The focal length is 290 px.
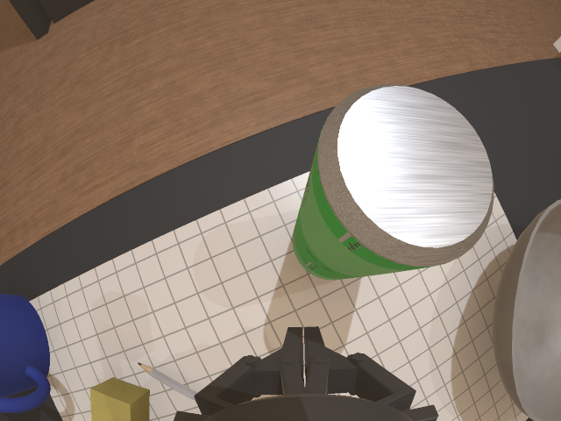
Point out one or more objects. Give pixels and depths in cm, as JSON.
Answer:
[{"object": "pencil", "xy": [169, 381], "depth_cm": 16.1}, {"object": "cube", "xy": [119, 402], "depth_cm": 13.4}, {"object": "bowl", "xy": [557, 311], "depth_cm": 17.0}, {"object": "can", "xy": [393, 186], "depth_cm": 6.2}]

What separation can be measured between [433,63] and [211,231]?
1.249 metres

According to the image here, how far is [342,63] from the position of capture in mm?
976

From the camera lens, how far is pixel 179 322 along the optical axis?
17.8cm

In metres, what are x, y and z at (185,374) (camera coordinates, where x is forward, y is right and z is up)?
(0.169, -0.068, -0.111)

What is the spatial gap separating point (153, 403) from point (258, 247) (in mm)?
141

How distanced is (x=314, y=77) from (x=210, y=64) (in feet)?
1.287

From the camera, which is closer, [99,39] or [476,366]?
[476,366]

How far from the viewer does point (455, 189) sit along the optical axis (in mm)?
62

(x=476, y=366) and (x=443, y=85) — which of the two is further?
(x=443, y=85)

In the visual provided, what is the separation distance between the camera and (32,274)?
0.183 m

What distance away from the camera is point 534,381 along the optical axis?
14.4cm

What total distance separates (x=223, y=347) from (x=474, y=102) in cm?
31.6

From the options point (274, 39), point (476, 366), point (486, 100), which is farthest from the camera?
point (274, 39)

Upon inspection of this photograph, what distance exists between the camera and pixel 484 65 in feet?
3.364

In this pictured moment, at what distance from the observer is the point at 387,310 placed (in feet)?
0.593

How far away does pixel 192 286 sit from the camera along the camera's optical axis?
185 mm

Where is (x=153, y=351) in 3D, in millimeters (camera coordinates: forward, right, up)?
(172, -91, -97)
